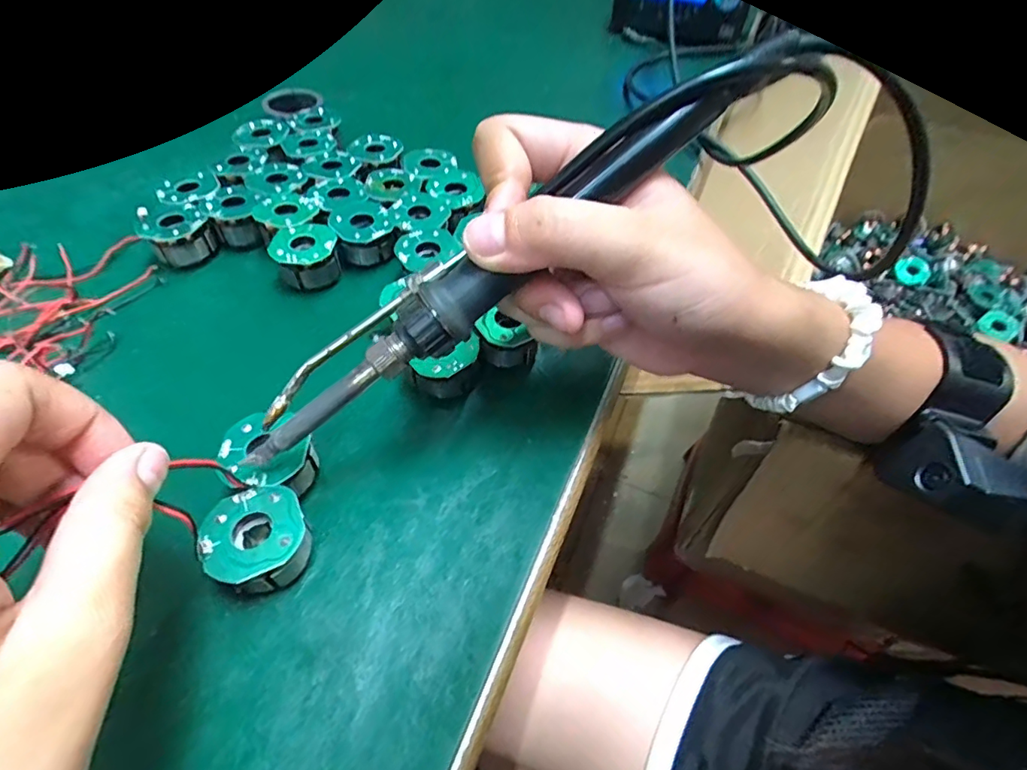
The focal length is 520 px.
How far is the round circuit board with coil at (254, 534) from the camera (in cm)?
17.3
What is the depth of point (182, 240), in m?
0.26
